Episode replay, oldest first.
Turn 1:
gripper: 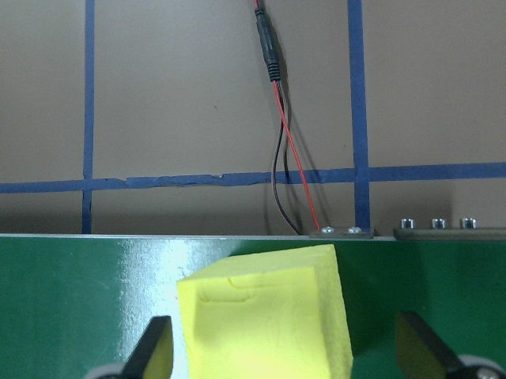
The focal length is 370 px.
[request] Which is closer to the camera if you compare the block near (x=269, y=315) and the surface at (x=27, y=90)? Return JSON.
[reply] {"value": "block near (x=269, y=315)"}
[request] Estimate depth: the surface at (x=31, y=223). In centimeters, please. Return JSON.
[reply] {"value_cm": 35.1}
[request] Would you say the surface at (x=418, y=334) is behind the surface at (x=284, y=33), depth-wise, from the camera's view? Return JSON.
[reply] {"value": false}
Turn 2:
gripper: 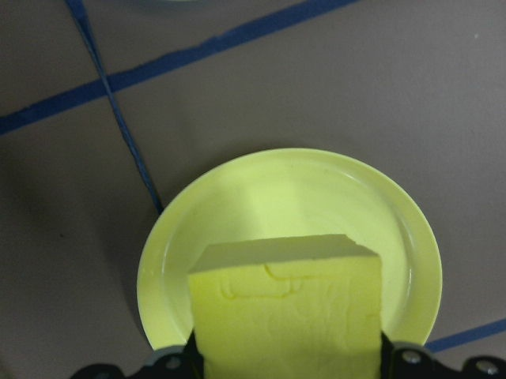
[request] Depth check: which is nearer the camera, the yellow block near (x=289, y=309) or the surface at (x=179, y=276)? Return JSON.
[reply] {"value": "yellow block near (x=289, y=309)"}
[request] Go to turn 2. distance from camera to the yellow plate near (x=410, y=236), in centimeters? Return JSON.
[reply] {"value_cm": 24.1}
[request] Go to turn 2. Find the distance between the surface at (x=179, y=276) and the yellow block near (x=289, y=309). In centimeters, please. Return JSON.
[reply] {"value_cm": 14.2}
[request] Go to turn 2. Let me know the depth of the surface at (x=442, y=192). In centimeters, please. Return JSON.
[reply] {"value_cm": 24.0}
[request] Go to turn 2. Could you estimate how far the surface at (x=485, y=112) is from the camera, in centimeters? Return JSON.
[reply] {"value_cm": 22.8}
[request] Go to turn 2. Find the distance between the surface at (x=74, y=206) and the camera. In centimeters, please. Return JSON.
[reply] {"value_cm": 23.5}
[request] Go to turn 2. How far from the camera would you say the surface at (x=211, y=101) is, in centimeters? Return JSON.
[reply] {"value_cm": 22.1}
